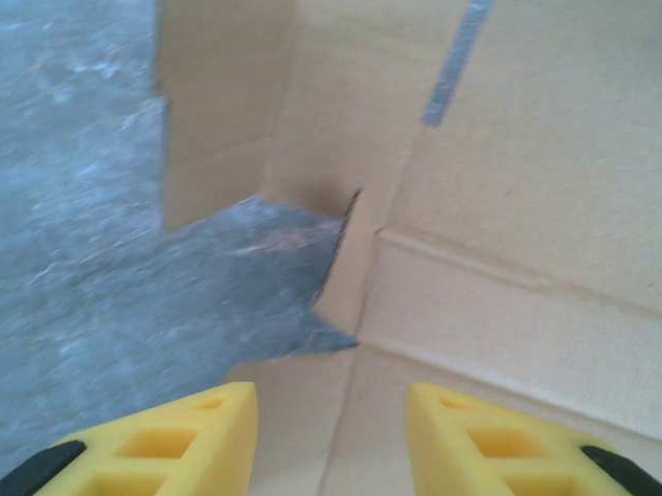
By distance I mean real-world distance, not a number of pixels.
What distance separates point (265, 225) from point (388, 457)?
10.7cm

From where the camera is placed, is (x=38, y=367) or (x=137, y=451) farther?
(x=38, y=367)

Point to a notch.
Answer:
[341,270]

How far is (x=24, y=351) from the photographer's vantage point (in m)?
0.147

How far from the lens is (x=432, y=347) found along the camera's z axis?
0.171 meters

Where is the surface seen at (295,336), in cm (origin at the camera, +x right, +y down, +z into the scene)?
(-1.4, 3.6, 16.7)

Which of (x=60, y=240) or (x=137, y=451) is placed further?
(x=60, y=240)

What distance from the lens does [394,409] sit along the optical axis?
0.531 feet

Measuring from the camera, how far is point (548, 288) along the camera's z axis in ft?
0.595

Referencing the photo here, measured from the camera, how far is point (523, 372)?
0.173m

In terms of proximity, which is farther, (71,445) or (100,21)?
(100,21)

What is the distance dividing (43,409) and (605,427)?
220mm

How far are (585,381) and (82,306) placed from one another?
0.686 ft

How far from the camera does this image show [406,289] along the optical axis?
0.578 feet

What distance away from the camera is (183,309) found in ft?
0.535

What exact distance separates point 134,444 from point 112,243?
121 mm

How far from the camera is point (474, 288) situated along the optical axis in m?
0.178

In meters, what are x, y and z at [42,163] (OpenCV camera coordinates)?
(-0.126, -0.037, 0.176)
